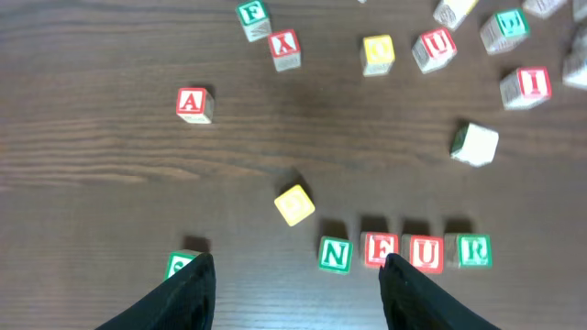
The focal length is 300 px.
### Trimming the image upward from its lower edge, which of the green-lettered cube at pixel (335, 255) or the yellow-faced cube at pixel (294, 204) is the first to be trimmed off?
the green-lettered cube

### Tap the yellow-faced cube at pixel (294, 204) on its left side, camera view. Does the yellow-faced cube at pixel (294, 204) end up closer or farther, relative to the green cube at pixel (180, 257)?
farther

### In a horizontally flipped copy of this photo, which side of the green cube at pixel (180, 257) would the green-lettered cube at pixel (335, 255) be on: right or left?
left

